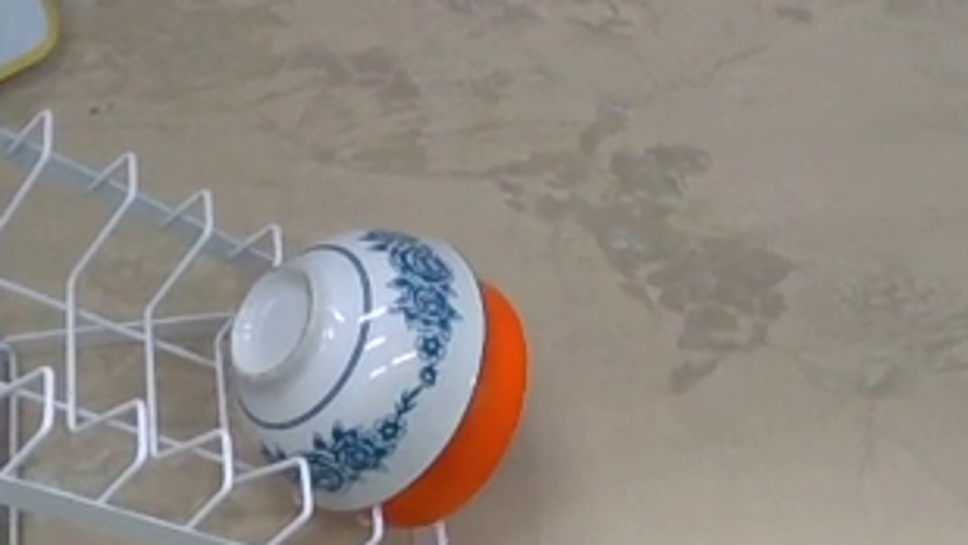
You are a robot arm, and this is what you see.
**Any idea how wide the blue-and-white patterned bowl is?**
106 millimetres

